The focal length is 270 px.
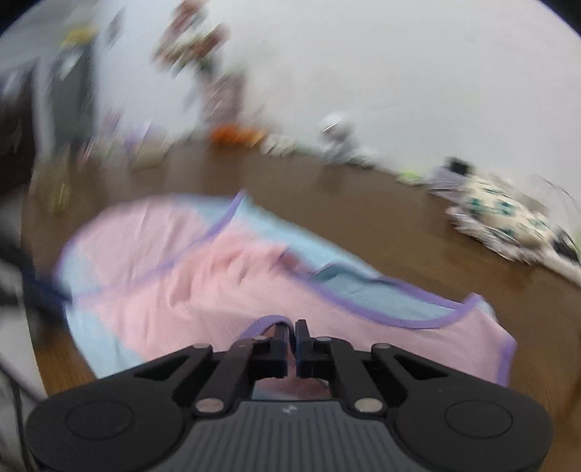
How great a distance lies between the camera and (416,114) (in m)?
0.567

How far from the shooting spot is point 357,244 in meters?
0.310

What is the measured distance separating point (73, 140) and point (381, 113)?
3061 mm

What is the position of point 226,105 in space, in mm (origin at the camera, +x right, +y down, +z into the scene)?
(-234, -586, 860)

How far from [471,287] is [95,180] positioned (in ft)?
2.434

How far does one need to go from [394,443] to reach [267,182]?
1.555 feet

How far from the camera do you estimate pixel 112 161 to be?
650 millimetres

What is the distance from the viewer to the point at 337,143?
66.5cm

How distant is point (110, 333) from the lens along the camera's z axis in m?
0.172

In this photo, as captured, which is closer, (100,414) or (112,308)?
(100,414)

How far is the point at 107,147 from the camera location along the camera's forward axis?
159.2 cm

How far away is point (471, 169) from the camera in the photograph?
49.9 centimetres

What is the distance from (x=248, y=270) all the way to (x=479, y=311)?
0.740ft

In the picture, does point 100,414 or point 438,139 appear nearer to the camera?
point 100,414

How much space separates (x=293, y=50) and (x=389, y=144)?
449mm

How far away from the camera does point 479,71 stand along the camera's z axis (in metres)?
0.393

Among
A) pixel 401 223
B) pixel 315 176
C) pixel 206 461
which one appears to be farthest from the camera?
pixel 315 176

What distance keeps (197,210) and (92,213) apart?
0.645ft

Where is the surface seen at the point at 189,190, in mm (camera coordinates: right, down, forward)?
(-170, -125, 428)

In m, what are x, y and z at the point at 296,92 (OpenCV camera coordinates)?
(0.022, -0.557, 0.751)

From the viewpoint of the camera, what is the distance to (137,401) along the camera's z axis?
0.051 metres

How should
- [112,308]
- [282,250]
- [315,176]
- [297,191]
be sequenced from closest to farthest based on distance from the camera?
1. [112,308]
2. [282,250]
3. [297,191]
4. [315,176]
